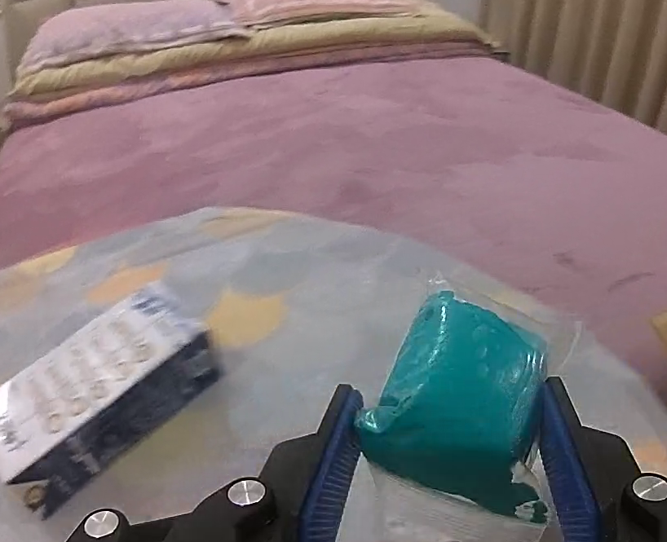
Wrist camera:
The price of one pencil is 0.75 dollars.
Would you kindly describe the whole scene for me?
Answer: A gripper with blue-lined jaws is holding a teal item in clear plastic wrapping above a surface with a grey, yellow and orange pattern. A white and dark blue box lies to the left. Behind them is a large bed with a pinkish-purple cover and pillows, with a curtain at the upper right.
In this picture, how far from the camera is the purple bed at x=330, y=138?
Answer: 103.0 cm
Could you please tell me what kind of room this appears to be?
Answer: A bedroom
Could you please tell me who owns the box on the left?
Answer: I can't tell from the photo.
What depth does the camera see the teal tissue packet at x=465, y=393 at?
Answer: 10.2 cm
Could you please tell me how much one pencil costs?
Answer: 0.75 dollars
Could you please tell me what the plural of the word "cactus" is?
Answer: The plural of "cactus" is "cacti" or "cactuses".
